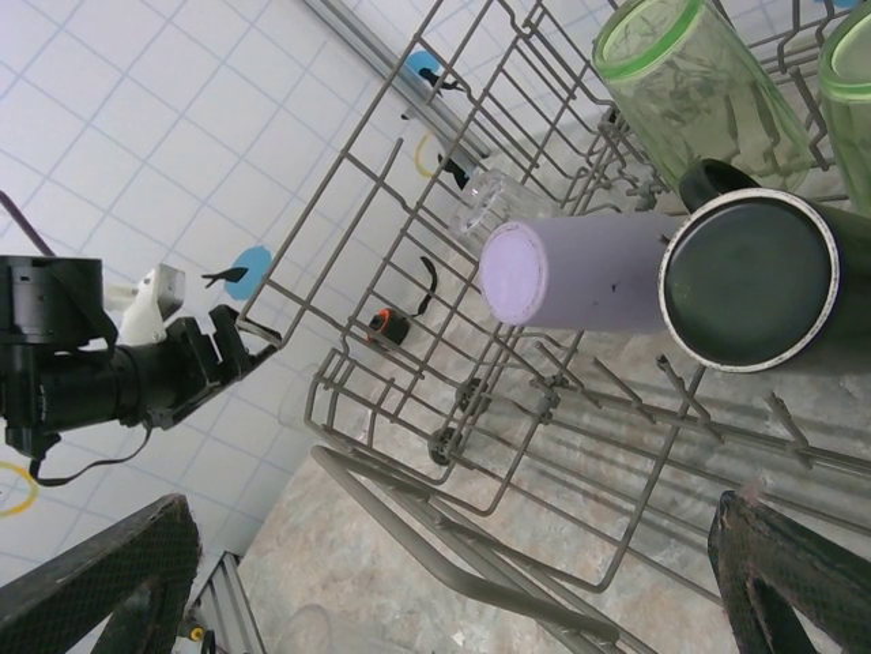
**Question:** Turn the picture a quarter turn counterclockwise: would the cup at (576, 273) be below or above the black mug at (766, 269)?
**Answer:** Below.

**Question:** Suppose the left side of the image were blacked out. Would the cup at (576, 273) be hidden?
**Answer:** No.

